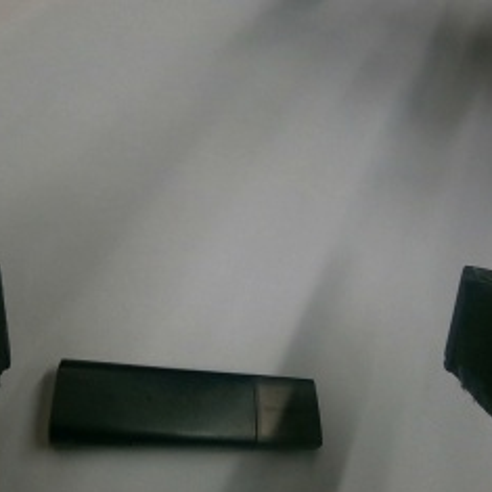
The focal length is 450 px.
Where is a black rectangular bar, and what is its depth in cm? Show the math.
Location: (122, 403)
Endpoints: (53, 401), (317, 406)
Size in the image = √((317 − 53)² + (406 − 401)²) = 264 px
True size ≈ 5.9 cm
Distance = focal length × true size ÷ size in the image = 450 × 5.9 ÷ 264 = 10.1 cm
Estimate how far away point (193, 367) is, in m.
0.114
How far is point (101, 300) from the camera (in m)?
0.120
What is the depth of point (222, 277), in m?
0.129
